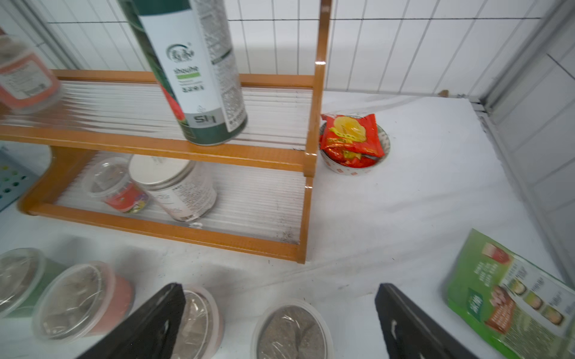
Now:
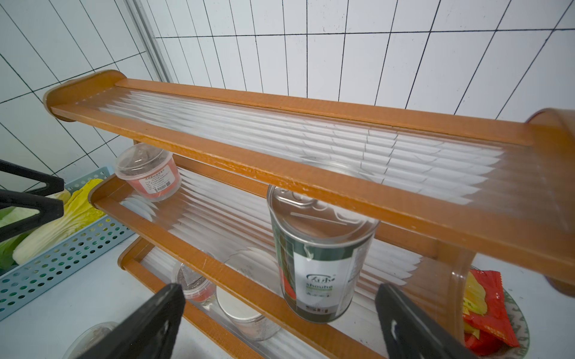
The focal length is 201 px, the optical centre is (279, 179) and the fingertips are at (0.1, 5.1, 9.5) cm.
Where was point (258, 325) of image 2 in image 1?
[184, 195]
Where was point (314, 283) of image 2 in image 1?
[179, 65]
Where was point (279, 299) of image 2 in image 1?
[183, 141]
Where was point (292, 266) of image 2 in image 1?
[160, 66]
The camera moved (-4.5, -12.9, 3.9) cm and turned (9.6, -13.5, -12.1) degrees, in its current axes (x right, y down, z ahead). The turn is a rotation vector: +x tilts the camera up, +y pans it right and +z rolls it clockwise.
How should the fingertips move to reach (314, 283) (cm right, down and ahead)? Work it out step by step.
Same point in image 1: (179, 65)
Lens distortion: small, but non-square pixels can throw off triangulation
Estimated depth: about 14.3 cm
Right of the camera: about 2.5 cm
Down from the camera: about 6.9 cm
From the fingertips = (right, down, depth) - fingertips = (2.5, 6.9, 14.3) - (0.1, 5.1, 9.5) = (2.4, 1.8, 4.8) cm
If I closed now, would that point be between the fingertips? no
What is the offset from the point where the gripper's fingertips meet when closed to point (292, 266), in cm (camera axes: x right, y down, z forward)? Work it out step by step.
Same point in image 1: (160, 66)
Lens distortion: small, but non-square pixels can throw off triangulation
Estimated depth: about 14.3 cm
Right of the camera: about 0.9 cm
Down from the camera: about 5.8 cm
From the fingertips = (right, down, depth) - fingertips = (0.9, 5.8, 14.3) - (0.1, 5.1, 9.5) = (0.8, 0.7, 4.8) cm
If I closed now, would that point be between the fingertips? no
